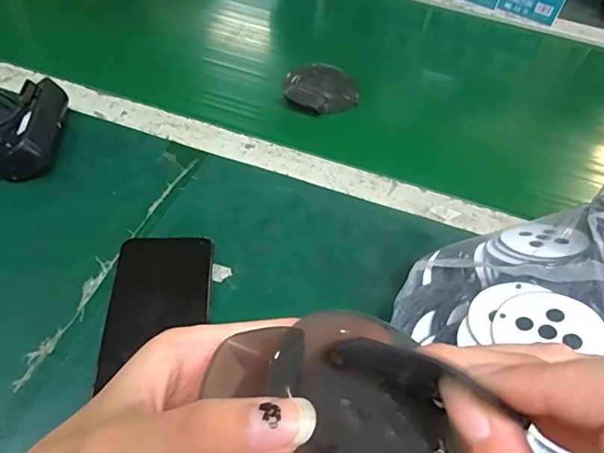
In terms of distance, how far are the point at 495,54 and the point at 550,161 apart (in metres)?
0.283

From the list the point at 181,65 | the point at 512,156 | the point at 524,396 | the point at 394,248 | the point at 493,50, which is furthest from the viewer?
the point at 181,65

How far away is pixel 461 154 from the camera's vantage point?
94.2cm

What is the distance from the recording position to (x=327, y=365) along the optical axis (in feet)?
0.493

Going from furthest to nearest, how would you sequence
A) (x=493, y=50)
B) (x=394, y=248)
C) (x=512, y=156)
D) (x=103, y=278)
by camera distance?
(x=512, y=156)
(x=493, y=50)
(x=394, y=248)
(x=103, y=278)

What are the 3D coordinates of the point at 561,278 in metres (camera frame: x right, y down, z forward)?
(0.177, 0.035, 0.309)

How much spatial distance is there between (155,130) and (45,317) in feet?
0.704

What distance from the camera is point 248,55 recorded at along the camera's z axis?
0.988m

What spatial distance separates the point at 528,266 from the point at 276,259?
0.193 meters

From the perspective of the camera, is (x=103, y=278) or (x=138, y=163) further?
(x=138, y=163)

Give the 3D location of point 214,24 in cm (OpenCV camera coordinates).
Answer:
(-18.7, -43.5, 97.5)

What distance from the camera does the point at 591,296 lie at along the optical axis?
29.0 cm

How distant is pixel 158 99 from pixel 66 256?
2.504 feet

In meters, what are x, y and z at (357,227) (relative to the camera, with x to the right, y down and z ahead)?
(0.051, 0.001, 0.414)

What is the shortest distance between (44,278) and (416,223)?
315 millimetres

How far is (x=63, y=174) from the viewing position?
0.419 meters

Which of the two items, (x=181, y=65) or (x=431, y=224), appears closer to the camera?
(x=431, y=224)

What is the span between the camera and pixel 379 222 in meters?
0.419

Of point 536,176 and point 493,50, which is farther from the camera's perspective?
point 536,176

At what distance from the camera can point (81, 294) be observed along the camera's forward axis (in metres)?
0.343

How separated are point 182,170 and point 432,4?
50.7 centimetres

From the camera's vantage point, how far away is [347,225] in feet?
1.358

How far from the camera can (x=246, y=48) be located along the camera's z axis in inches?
38.59
